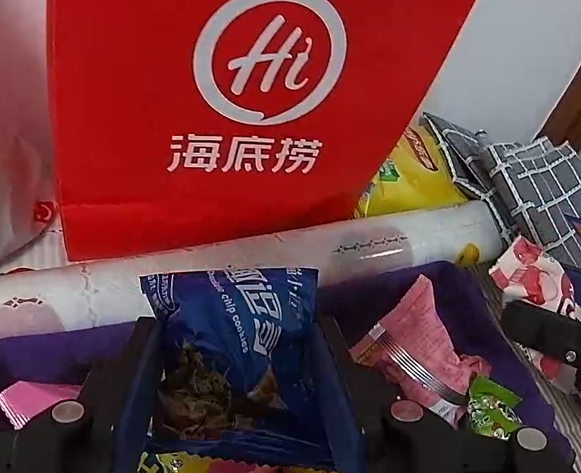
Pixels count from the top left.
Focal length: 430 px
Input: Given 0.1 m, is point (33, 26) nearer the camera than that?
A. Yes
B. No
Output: B.
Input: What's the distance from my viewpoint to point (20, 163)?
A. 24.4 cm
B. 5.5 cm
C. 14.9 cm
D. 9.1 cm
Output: A.
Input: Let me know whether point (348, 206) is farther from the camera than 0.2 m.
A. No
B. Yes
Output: B.
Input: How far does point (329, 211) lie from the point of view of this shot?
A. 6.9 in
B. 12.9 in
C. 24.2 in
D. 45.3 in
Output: B.
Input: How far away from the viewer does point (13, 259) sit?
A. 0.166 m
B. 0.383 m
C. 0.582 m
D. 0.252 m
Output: D.
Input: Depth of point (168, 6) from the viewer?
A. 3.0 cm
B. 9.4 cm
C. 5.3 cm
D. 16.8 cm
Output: D.
